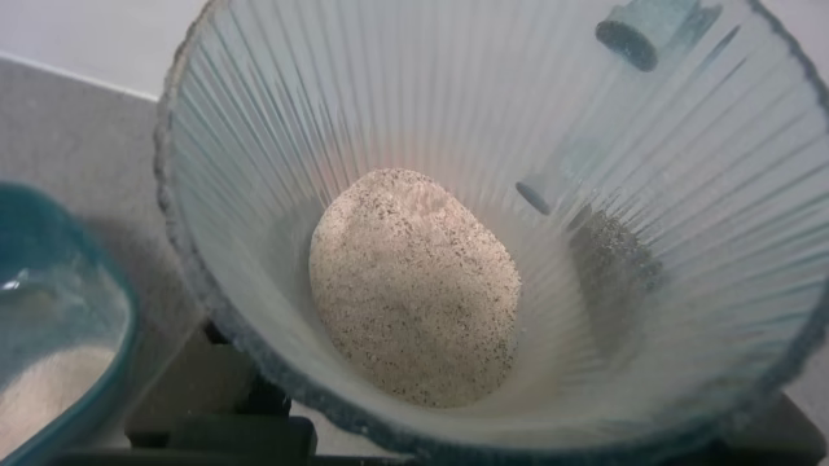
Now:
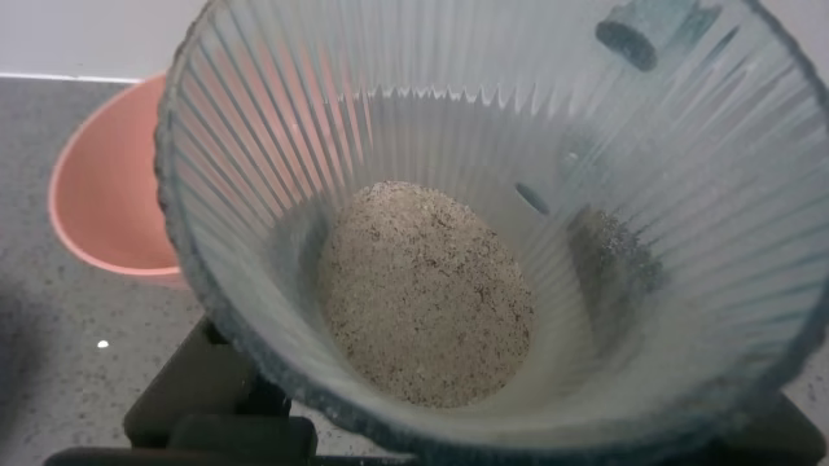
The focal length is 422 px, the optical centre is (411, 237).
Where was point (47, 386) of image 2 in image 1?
hidden
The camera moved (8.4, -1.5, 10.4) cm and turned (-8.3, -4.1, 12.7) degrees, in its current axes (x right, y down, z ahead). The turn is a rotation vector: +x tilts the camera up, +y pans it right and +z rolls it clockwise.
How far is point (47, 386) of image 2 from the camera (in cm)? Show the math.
Same point in image 1: hidden, so can't triangulate
Depth ≈ 23.0 cm
